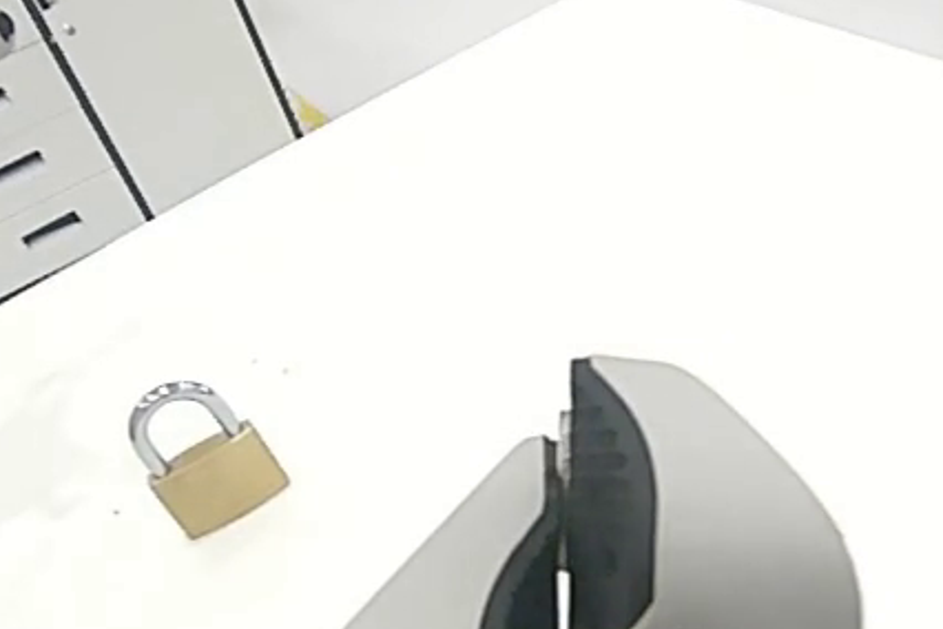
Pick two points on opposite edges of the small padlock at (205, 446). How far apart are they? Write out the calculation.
Actual size ~ 4.2 cm
Edge pixels: (151, 484), (241, 423)
Apparent size = sqrt((241 - 151)**2 + (484 - 423)**2) = 109 px
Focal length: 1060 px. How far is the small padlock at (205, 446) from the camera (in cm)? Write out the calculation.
Distance = focal length * actual size / apparent size = 1060 * 4.2 / 109 = 40.8 cm
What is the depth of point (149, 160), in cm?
232.8
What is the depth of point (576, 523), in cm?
11.5
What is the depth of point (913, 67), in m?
0.503
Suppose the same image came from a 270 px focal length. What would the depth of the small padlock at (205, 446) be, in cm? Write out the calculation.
Distance = focal length * actual size / apparent size = 270 * 4.2 / 109 = 10.4 cm
